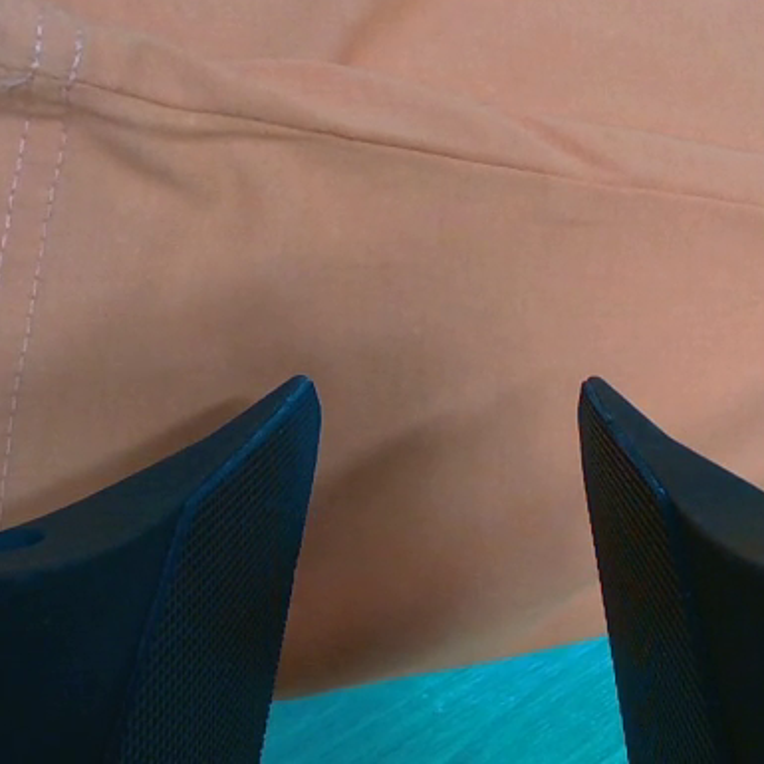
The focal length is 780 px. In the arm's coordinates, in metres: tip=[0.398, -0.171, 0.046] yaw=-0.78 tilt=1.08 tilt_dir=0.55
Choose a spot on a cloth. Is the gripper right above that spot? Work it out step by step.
Cloth: at (457, 114)
Spot straight below the gripper: (400, 398)
Gap right in the image ≈ 0.013 m
Gap up in the image ≈ 0.068 m
Image right, in the arm's axes = (cos(yaw), sin(yaw)) = (cos(-0.78), sin(-0.78)) = (0.711, -0.703)
Image up, in the arm's axes = (-sin(yaw), cos(yaw)) = (0.703, 0.711)
Move = gap right × image right + gap up × image up = 0.013 × (0.711, -0.703) + 0.068 × (0.703, 0.711) = (0.057, 0.039) m
Goal = tip + move = (0.398, -0.171) + (0.057, 0.039) = (0.455, -0.132) m
Length of the move = √(0.057² + 0.039²) = 0.069 m
Lined up (within 0.02 m)? 0.069 ≥ 0.02, so no
